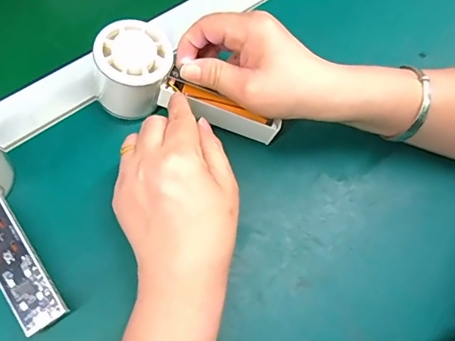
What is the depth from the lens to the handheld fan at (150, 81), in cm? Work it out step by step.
Opposite edges: (109, 23), (267, 144)
Actual size parallel to the image plane: about 15.9 cm
Apparent size = sqrt((267 - 109)^2 + (144 - 23)^2) = 199 px
Focal length: about 440 px
Distance = focal length * actual size / apparent size = 440 * 15.9 / 199 = 35.2 cm
